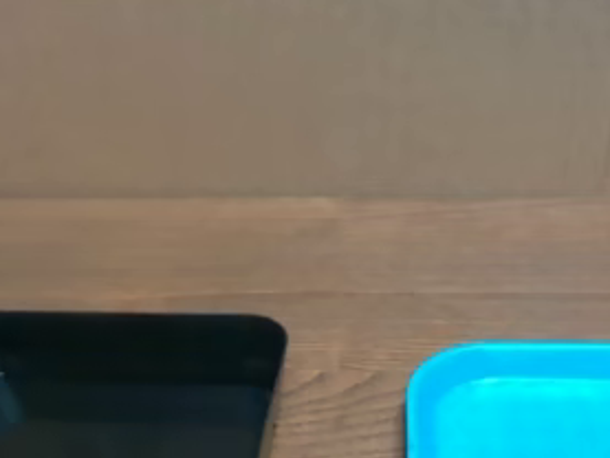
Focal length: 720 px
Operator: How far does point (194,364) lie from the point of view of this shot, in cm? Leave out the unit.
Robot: 38.9
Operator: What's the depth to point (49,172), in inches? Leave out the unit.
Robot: 26.8
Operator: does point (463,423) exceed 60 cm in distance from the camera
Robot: no
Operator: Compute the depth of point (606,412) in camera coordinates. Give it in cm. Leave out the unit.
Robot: 34.9
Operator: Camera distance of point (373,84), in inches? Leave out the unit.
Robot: 23.7
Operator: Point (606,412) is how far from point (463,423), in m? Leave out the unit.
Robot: 0.074
